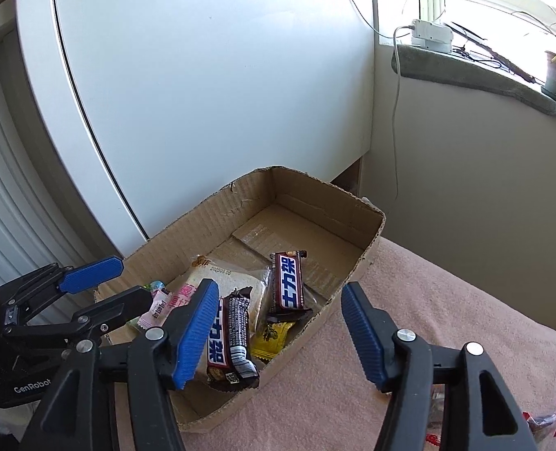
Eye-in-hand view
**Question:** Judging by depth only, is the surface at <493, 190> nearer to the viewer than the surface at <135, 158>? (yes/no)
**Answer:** no

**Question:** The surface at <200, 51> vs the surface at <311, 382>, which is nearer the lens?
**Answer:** The surface at <311, 382>, I think.

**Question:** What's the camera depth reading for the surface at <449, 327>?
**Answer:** Estimated at 19.0 centimetres.

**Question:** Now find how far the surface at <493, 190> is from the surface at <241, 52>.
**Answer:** 60.8 centimetres

